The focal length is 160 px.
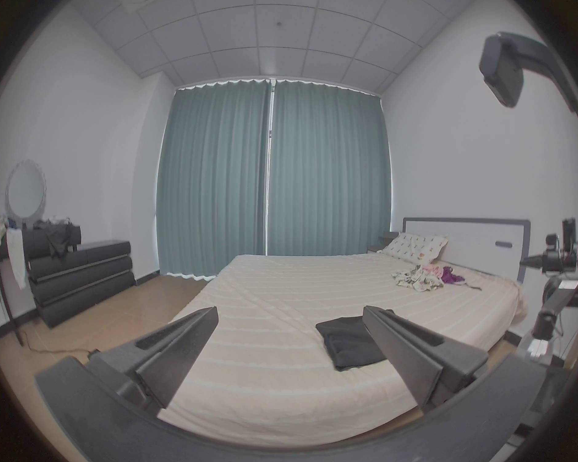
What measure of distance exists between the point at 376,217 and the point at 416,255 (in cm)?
94.4

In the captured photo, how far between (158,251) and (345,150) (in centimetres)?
295.2

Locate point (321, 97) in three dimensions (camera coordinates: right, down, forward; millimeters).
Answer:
(482, -1989, 1900)

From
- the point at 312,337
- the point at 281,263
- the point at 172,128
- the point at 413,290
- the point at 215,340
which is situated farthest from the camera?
the point at 172,128

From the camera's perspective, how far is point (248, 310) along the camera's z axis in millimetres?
603

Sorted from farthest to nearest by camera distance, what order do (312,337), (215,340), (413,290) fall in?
(413,290) → (312,337) → (215,340)

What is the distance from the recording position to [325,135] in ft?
6.362

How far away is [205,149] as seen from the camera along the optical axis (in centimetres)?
181.1

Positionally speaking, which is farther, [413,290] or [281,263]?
[281,263]

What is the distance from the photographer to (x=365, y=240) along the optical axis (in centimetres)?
210.9

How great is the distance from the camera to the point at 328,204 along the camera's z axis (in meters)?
2.005

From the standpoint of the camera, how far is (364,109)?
1.955 m

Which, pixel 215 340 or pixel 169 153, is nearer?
pixel 215 340

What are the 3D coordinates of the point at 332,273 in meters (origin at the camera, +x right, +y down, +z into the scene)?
(0.322, 0.313, 1.125)

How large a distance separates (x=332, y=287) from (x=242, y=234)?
1384mm

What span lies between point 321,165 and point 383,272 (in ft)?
4.877

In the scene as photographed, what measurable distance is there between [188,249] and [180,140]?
1.509 metres

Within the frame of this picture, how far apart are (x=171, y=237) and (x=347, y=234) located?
93.06 inches

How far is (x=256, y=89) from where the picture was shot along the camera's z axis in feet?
5.891

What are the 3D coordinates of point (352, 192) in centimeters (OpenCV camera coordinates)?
(85.6, -51.3, 202.2)

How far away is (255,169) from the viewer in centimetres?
189.6

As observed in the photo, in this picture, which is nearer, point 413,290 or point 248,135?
point 413,290

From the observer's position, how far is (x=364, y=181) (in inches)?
79.85
